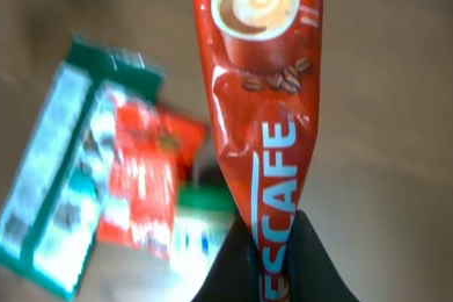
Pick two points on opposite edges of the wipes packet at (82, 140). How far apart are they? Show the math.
Physical size ≈ 30.4 cm
Endpoints: (27, 277), (119, 51)
Size in the image = sqrt((119 - 27)^2 + (277 - 51)^2) = 244 px
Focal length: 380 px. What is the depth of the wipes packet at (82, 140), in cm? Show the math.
Depth = focal length * physical size / size in the image = 380 * 30.4 / 244 = 47.3 cm
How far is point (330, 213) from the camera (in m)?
0.42
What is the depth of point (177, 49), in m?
0.47
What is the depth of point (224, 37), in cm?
6.5
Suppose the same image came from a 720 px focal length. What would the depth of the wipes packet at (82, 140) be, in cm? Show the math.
Depth = focal length * physical size / size in the image = 720 * 30.4 / 244 = 89.7 cm
